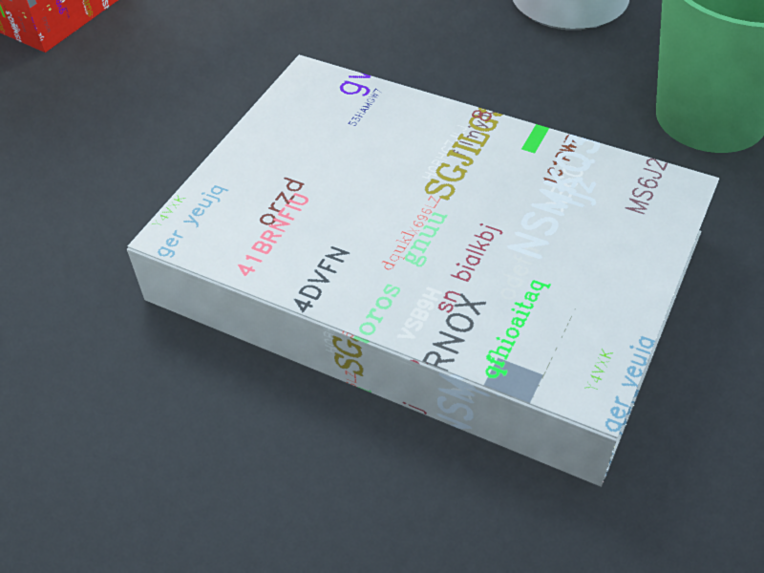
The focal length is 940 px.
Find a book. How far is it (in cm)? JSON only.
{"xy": [435, 257], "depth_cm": 38.4}
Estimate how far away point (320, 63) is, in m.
0.47
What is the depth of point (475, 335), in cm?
35.8
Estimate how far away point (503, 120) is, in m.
0.44
